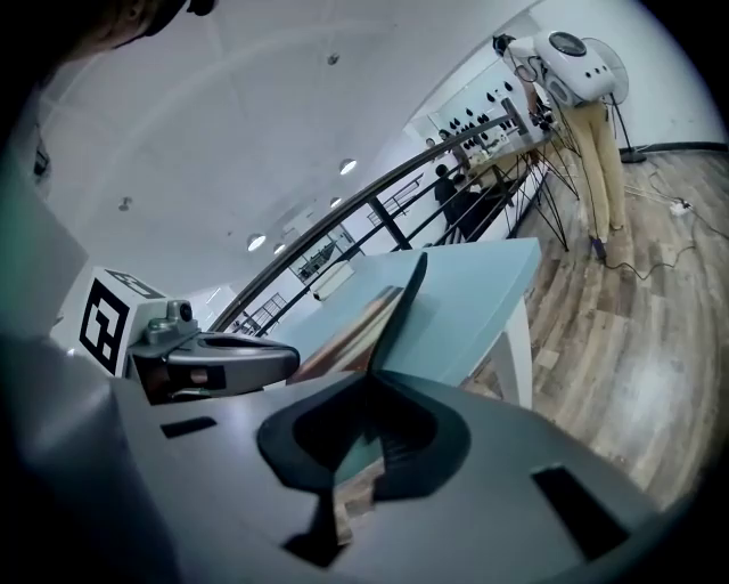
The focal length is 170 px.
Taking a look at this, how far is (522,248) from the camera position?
0.141m

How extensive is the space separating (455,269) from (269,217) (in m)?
6.454

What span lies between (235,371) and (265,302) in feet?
19.843

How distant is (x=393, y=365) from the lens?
145 millimetres

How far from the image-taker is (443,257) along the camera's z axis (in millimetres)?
240

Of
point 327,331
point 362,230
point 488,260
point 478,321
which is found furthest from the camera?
point 362,230

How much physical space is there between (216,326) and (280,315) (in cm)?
38.3

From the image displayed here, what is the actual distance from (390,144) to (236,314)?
17.072ft

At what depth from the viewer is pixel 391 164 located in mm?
4557

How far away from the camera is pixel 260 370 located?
0.110 metres

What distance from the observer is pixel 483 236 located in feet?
4.605

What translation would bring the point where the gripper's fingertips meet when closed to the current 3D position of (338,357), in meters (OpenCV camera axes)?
(-0.033, 0.038, 0.096)

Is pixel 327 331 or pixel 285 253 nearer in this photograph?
pixel 327 331

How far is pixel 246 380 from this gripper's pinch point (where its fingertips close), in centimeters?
8.8

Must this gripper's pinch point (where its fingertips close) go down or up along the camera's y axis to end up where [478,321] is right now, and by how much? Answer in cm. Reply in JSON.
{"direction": "up", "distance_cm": 2.4}

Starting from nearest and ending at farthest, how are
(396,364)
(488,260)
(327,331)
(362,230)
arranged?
(396,364), (488,260), (327,331), (362,230)

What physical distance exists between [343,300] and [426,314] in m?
0.247

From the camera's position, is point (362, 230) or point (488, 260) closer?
point (488, 260)

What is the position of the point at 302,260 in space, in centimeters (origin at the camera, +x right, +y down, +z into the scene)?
(-293.5, -104.3, 704.5)

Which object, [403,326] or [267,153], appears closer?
[403,326]

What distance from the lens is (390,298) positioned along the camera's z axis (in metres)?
0.241

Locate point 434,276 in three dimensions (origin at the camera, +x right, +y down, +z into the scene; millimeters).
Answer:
(83, -11, 214)

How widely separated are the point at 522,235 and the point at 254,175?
4859 millimetres

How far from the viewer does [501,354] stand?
0.626 ft

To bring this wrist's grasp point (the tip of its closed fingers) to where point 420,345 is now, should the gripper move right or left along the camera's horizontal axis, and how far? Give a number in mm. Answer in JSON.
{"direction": "right", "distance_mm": 51}

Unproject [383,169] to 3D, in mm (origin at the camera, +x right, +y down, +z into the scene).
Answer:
(412, -3736, 4927)

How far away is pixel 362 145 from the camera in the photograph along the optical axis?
407.6cm
